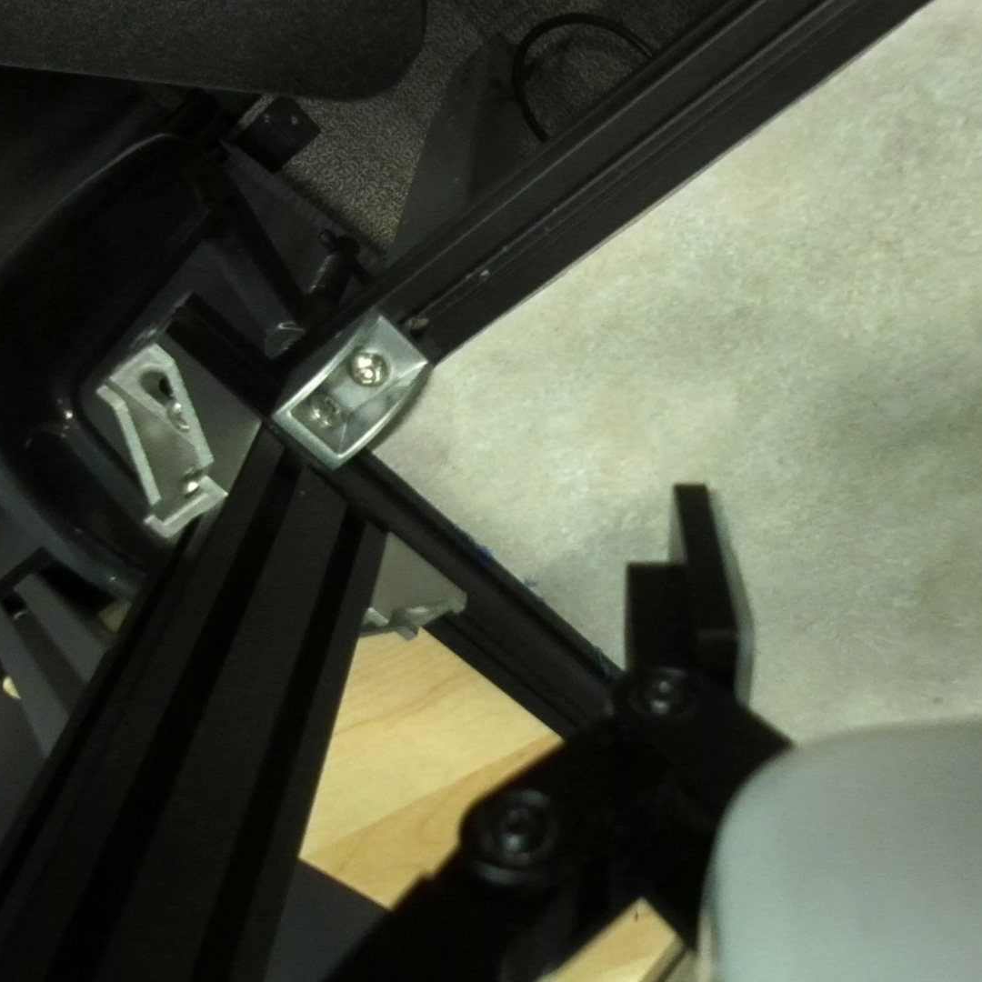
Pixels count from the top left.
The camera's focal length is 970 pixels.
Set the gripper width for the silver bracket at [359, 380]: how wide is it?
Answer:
23 mm
